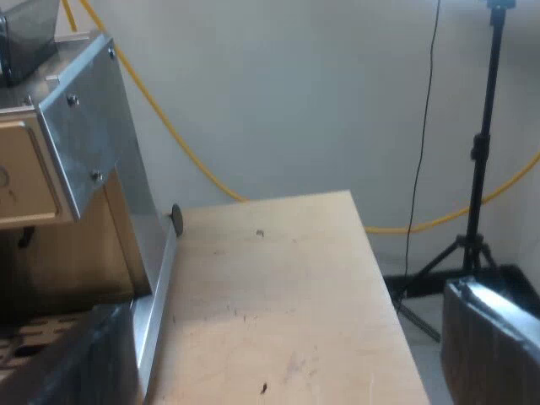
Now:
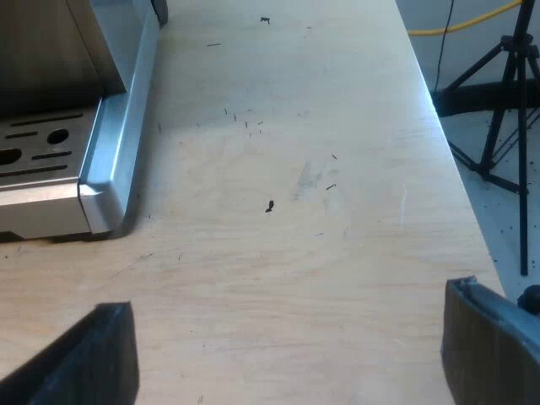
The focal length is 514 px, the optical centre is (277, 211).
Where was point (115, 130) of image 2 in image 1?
[143, 325]
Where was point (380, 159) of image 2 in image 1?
[351, 350]
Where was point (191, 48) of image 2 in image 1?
[200, 254]
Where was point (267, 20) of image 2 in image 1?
[262, 234]
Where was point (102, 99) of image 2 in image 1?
[133, 301]
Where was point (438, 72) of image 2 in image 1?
[406, 263]
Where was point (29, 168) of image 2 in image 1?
hidden
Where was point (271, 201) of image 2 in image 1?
[264, 384]
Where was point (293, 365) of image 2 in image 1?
out of view
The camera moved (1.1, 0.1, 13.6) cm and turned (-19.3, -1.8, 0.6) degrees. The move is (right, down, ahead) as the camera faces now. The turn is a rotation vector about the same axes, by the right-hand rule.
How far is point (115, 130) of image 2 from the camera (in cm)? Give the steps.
Same point in image 1: (143, 325)
Lens distortion: small
Without the rotation = (143, 325) rotated by (19.3, 1.8, -0.6) degrees = (163, 151)
Shift in x = 163 - 115 = 48 px
Pixels from centre = 163 - 277 = -114 px
Depth = (focal length * move right - pixels from centre * move ahead) / shift = (514 * 1.1 - (-114) * 13.6) / 48 = (565.4 - (-1550.4)) / 48 = 2115.8 / 48 = 44.1 cm
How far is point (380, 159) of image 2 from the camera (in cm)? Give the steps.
Same point in image 1: (351, 350)
Lens distortion: small
Without the rotation = (351, 350) rotated by (19.3, 1.8, -0.6) degrees = (366, 173)
Shift in x = 366 - 380 = -14 px
Pixels from centre = 366 - 277 = 89 px
Depth = (focal length * move right - pixels from centre * move ahead) / shift = (514 * 1.1 - 89 * 13.6) / (-14) = (565.4 - 1210.4) / (-14) = -645 / (-14) = 46.1 cm
